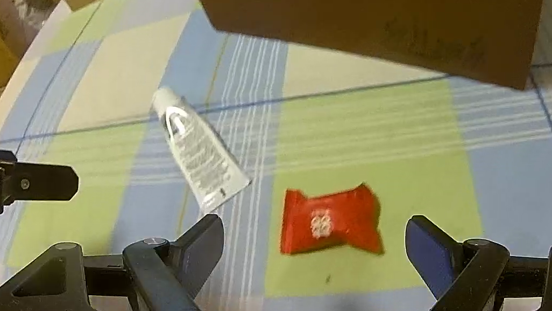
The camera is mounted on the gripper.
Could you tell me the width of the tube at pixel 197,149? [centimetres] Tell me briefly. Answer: Just about 4.5 centimeters.
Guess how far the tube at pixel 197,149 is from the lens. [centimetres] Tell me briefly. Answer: Roughly 33.4 centimeters.
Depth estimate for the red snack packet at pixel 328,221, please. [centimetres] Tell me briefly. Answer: Its depth is about 25.3 centimeters.
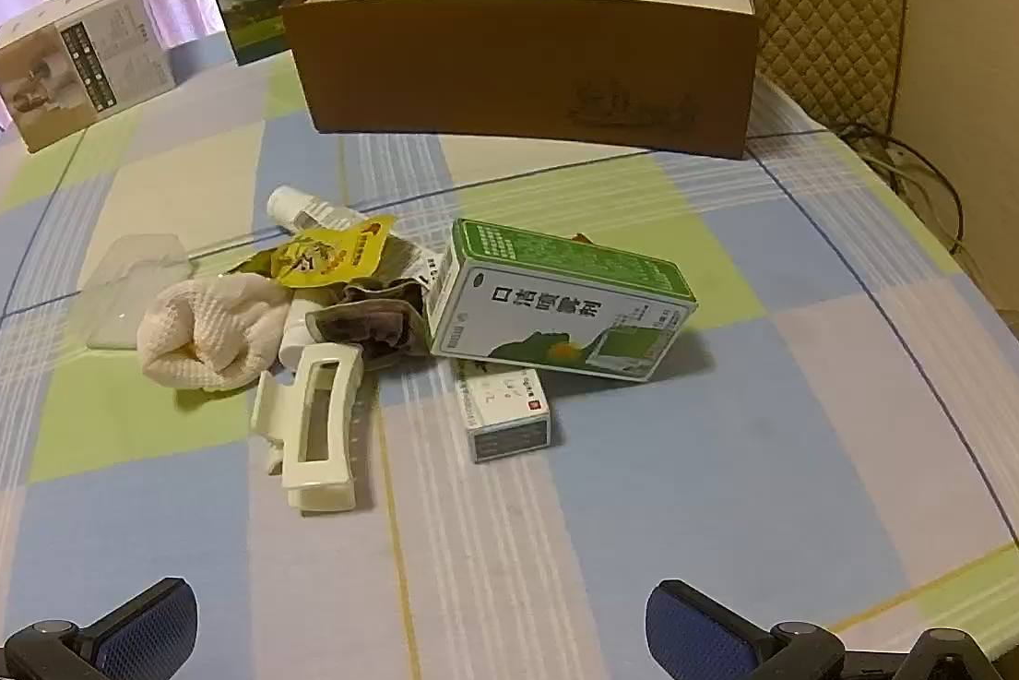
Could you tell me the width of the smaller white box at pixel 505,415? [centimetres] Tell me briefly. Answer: Just about 3.8 centimeters.
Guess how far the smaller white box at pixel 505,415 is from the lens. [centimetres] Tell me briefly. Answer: Roughly 30.0 centimeters.
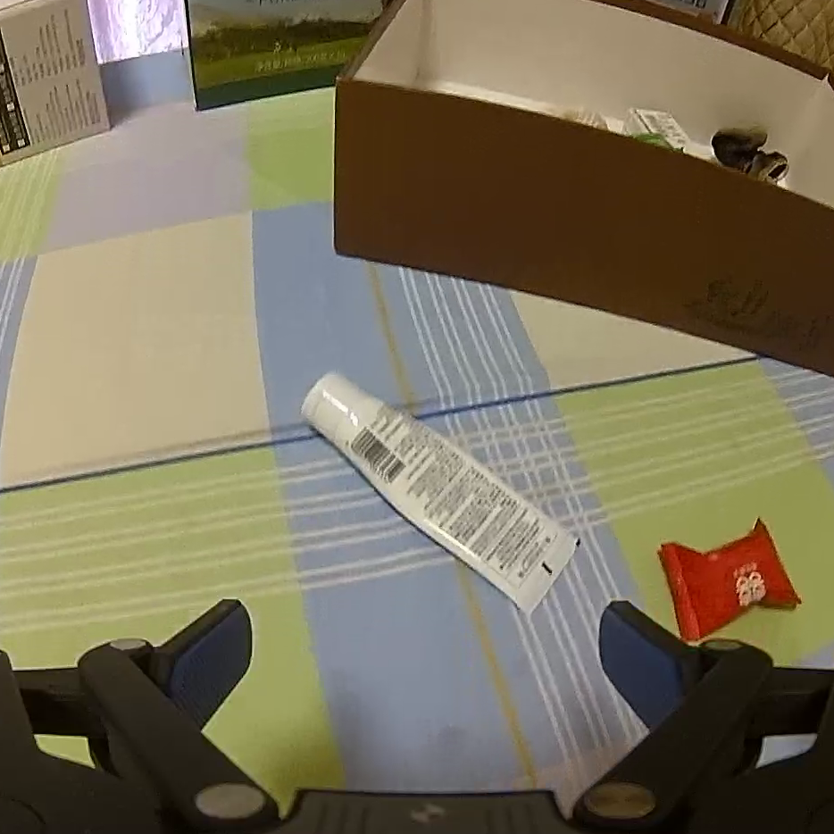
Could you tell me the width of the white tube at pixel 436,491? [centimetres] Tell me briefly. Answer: Just about 4.1 centimeters.
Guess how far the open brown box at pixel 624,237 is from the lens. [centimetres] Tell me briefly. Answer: Roughly 33.1 centimeters.
